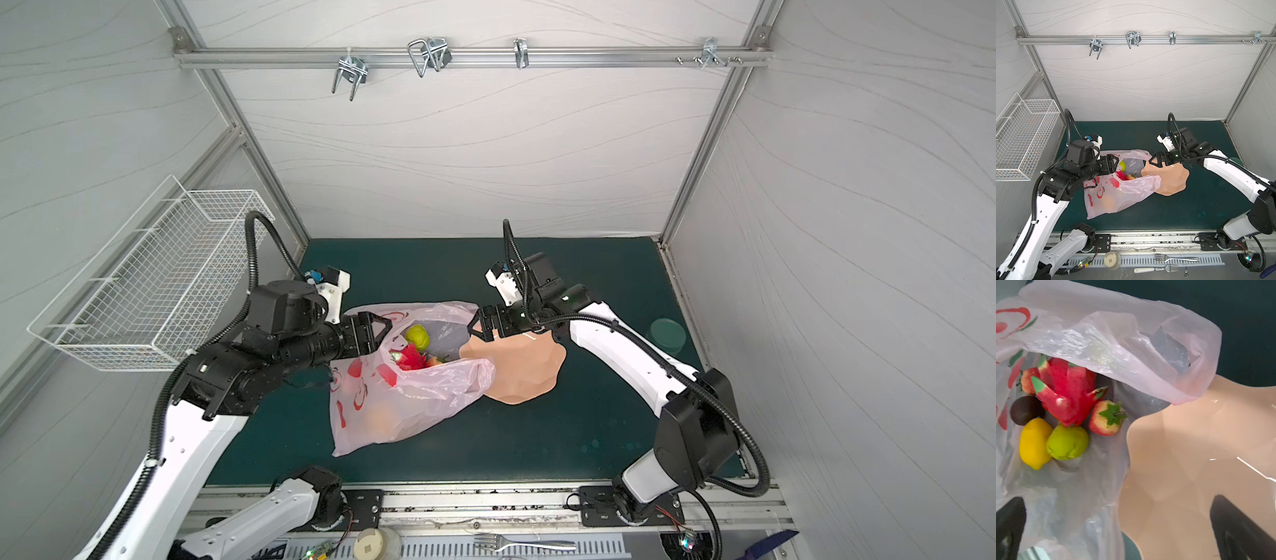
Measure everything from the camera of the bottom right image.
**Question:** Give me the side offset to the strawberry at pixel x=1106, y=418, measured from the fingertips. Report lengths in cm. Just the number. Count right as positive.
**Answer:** -0.7

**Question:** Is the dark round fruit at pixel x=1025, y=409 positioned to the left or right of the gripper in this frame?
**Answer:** left

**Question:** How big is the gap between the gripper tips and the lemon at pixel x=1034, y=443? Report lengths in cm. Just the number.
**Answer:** 28.4

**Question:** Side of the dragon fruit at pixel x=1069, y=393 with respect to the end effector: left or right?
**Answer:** left

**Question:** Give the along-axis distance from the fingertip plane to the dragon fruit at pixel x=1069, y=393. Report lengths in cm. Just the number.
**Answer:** 19.7

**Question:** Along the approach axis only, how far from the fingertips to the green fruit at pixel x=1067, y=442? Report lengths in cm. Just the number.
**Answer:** 18.1

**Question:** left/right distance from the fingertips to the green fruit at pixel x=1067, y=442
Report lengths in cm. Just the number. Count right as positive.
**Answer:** -6.8

